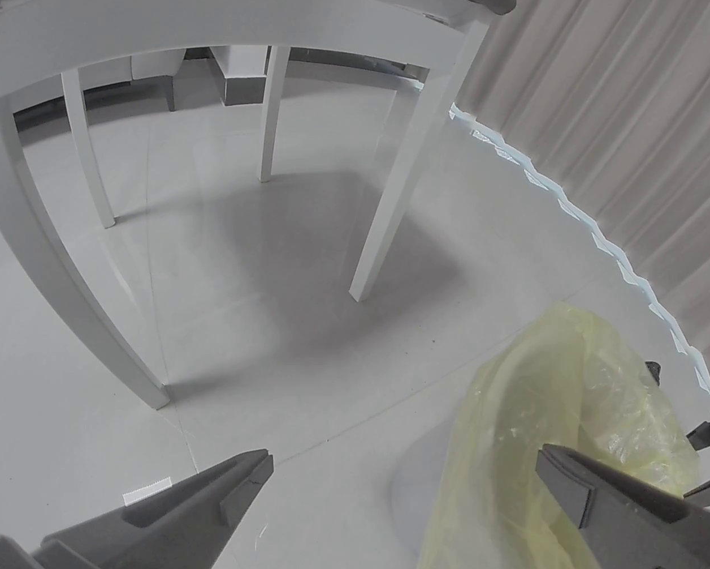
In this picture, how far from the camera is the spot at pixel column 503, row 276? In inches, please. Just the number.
25.0

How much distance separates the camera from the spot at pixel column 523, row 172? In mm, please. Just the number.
1204

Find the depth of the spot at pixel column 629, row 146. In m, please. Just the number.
0.810

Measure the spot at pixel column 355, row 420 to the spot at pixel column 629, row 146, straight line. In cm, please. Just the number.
139.7

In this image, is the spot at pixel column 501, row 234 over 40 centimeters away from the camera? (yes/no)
Yes.

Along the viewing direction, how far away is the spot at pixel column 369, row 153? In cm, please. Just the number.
85.1

